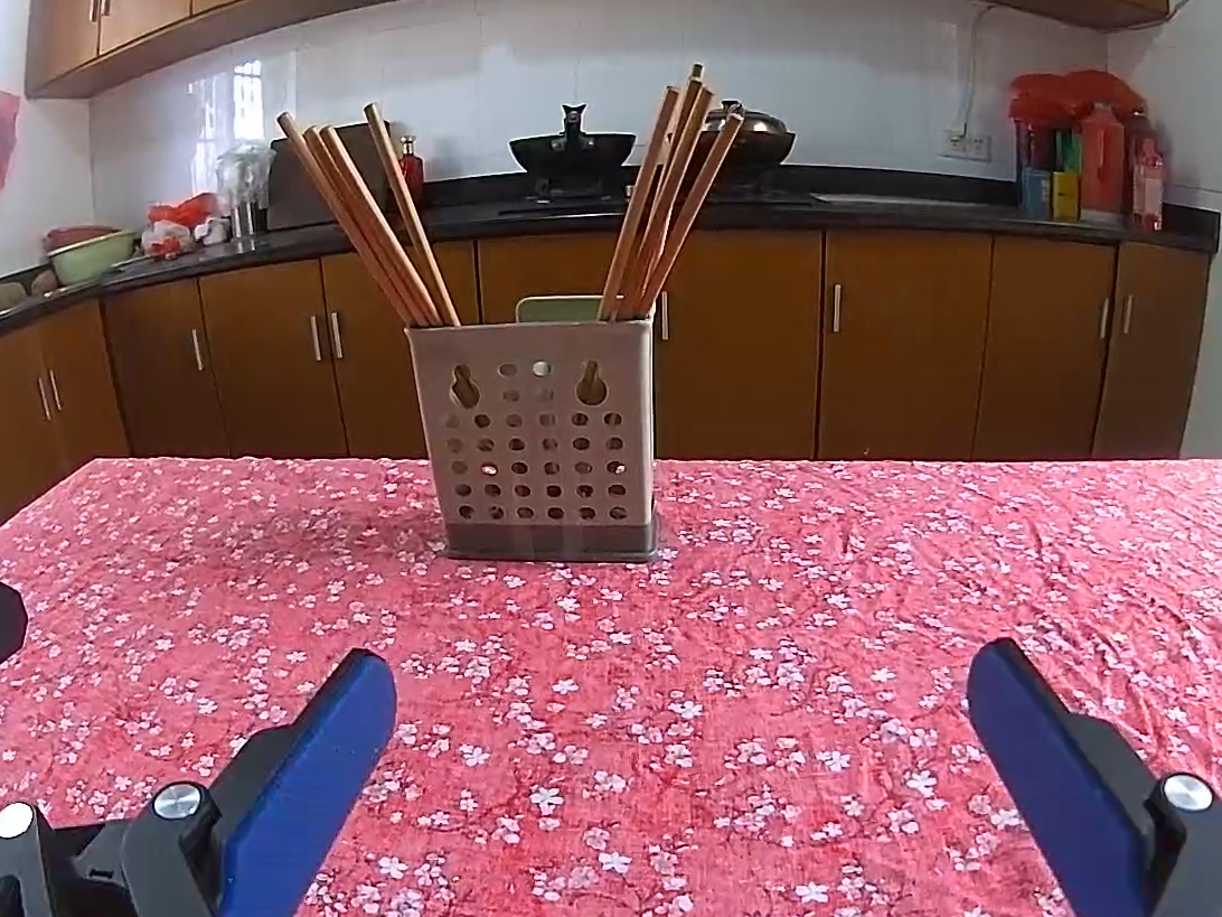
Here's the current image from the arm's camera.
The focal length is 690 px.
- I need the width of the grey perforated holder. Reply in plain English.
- 5.1 inches wide.
